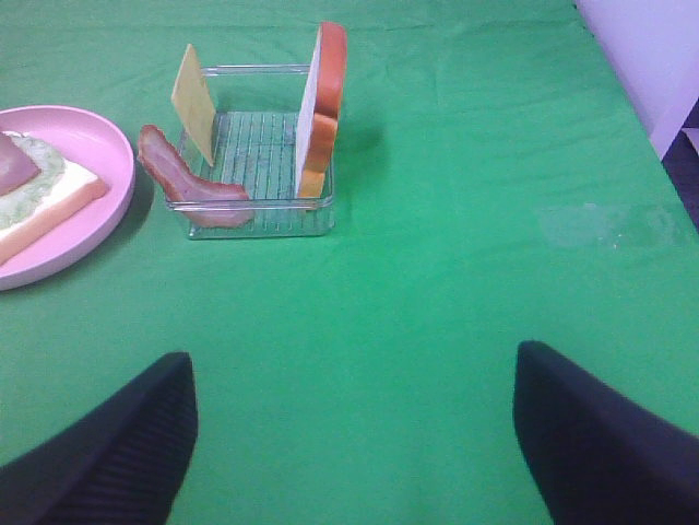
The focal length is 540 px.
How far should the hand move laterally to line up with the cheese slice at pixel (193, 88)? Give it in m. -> 0.135 m to the left, roughly.
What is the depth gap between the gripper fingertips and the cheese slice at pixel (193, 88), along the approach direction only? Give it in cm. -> That'd be 42.8 cm.
